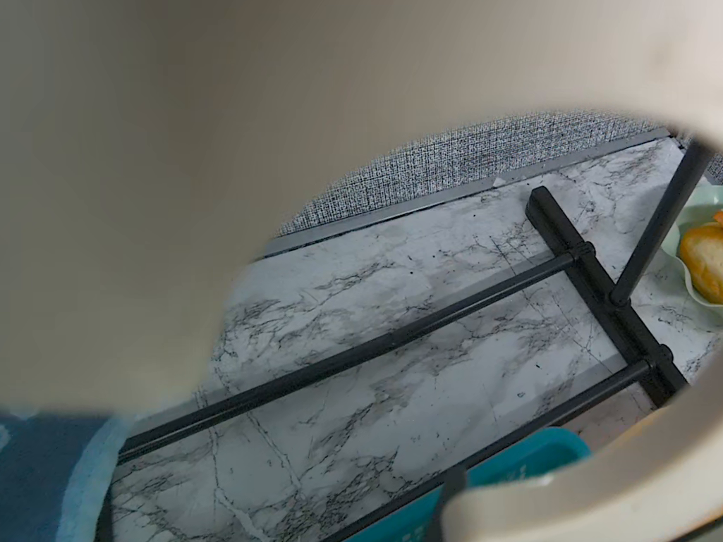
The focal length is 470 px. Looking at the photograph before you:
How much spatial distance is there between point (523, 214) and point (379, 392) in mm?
298

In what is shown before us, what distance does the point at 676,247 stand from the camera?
1.744 ft

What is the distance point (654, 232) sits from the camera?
1.314 feet

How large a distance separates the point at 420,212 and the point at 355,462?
304 mm

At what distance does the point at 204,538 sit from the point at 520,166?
55.1 centimetres

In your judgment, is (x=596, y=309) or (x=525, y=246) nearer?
(x=596, y=309)

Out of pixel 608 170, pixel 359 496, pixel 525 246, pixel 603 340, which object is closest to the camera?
pixel 359 496

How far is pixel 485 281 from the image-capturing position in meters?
0.58

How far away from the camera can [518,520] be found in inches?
2.55

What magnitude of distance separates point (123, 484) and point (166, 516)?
0.171ft

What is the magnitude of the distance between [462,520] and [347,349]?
1.613 ft

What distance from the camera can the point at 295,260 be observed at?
631mm

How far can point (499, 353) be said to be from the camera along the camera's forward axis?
1.751 feet

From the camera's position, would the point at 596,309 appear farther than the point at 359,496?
Yes

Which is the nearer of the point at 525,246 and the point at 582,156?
the point at 525,246

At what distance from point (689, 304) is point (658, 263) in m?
0.07

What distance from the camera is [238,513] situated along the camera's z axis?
49.4 cm

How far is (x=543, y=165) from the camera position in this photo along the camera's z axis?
67.5cm

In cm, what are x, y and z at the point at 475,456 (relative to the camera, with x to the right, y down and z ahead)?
(11.6, 17.3, 47.6)

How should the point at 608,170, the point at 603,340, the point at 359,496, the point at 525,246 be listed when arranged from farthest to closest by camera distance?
the point at 608,170 → the point at 525,246 → the point at 603,340 → the point at 359,496

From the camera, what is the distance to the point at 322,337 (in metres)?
0.57

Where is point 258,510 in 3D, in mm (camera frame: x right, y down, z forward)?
(-83, 200, 492)

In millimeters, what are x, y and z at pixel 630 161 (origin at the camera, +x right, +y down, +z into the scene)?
(426, -163, 666)
